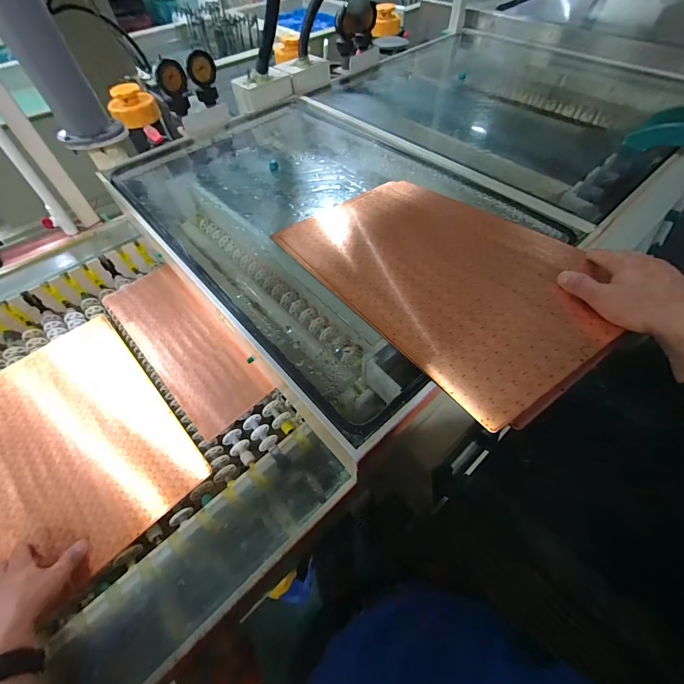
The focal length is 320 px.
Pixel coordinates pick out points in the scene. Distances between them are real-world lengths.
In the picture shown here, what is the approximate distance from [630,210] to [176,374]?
1248mm

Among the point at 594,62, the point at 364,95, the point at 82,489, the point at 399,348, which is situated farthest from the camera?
the point at 594,62

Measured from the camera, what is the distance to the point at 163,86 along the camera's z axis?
84.4 centimetres

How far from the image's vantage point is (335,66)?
1200mm

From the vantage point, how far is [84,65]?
146.3 cm

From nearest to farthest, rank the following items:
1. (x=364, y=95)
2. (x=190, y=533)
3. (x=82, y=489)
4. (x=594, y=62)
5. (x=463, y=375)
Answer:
(x=463, y=375) → (x=190, y=533) → (x=82, y=489) → (x=364, y=95) → (x=594, y=62)

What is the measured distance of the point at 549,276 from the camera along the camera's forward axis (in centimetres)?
42.8

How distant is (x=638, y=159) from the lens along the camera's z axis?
775mm

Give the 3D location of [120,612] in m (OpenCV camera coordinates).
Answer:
(-0.290, 0.354, 0.418)

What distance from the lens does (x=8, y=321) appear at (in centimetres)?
76.9

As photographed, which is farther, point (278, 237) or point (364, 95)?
point (364, 95)

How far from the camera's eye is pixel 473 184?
2.374 ft

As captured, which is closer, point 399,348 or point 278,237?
point 399,348

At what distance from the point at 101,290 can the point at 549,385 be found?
1.01m

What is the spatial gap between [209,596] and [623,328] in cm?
63.8

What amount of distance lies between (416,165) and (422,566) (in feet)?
3.14

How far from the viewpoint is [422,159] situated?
2.621 ft

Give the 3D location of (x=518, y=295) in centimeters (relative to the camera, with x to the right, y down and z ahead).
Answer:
(22.8, -6.0, 41.4)

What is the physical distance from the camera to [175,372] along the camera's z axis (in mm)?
682

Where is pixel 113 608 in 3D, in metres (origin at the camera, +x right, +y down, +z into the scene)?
(-0.301, 0.350, 0.420)

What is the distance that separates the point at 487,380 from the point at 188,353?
61.6 cm

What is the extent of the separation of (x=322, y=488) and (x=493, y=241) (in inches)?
19.16

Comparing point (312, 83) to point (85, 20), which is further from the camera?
point (85, 20)
